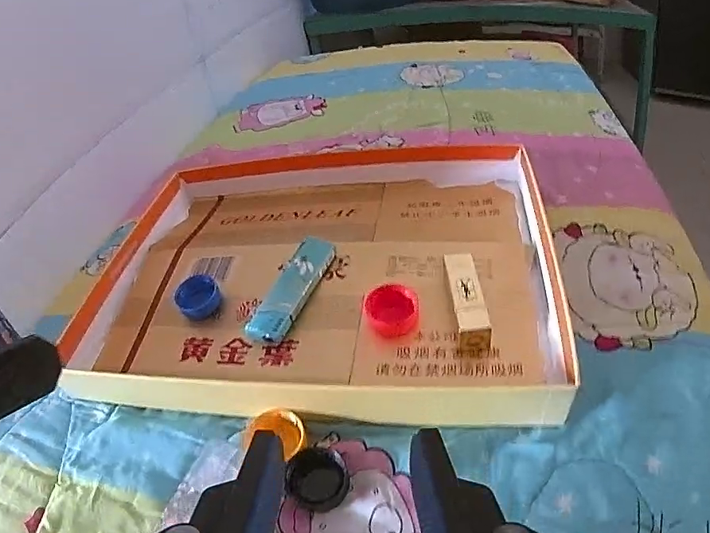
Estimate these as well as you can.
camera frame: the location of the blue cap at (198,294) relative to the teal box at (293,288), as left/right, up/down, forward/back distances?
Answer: 6.7 cm left; 0.3 cm down; 1.8 cm forward
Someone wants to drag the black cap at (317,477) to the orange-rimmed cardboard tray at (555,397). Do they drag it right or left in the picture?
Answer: right
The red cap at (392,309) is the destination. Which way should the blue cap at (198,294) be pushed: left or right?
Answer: right
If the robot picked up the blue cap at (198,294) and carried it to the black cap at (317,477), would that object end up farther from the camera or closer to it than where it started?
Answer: closer
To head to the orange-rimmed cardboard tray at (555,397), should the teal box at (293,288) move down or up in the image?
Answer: down
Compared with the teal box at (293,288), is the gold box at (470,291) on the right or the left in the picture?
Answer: right
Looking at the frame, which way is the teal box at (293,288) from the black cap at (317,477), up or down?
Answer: up
